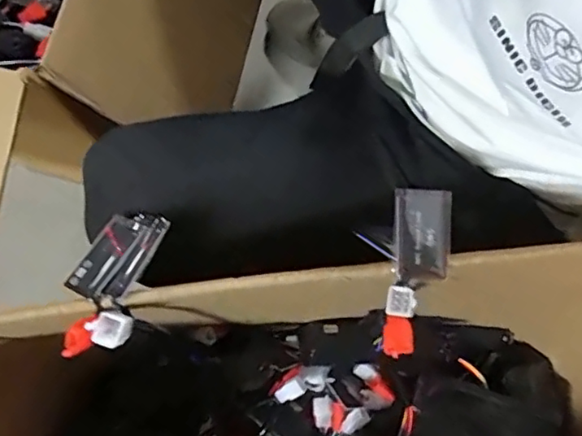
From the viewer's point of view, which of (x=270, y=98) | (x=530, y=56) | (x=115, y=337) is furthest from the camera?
(x=270, y=98)

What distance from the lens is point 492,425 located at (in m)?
0.659

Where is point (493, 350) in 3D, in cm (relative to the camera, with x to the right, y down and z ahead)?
(25.0, 16.4, 72.5)

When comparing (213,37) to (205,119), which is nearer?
(205,119)

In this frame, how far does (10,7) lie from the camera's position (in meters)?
0.726

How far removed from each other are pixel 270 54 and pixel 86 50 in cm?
44.4

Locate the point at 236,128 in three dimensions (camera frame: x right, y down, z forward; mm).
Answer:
(-42, -70, 458)

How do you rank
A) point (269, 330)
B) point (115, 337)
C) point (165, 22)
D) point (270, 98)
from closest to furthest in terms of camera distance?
point (115, 337)
point (165, 22)
point (269, 330)
point (270, 98)

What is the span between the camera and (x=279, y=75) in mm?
891

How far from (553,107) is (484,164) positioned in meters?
0.132

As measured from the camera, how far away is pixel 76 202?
972 millimetres

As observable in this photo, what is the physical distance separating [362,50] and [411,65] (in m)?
0.089

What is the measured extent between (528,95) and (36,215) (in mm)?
808

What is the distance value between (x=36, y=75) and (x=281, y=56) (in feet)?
1.611

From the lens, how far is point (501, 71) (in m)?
0.321

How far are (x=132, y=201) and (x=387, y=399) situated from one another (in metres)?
0.413

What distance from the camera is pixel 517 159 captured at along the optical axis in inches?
15.25

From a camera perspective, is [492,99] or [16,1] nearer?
[492,99]

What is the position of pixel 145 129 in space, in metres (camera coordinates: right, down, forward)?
(-0.105, -0.063, 0.424)

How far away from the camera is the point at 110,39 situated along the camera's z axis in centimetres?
53.4

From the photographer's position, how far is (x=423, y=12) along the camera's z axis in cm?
40.5

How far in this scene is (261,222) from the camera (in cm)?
41.0

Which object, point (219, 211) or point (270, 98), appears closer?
point (219, 211)
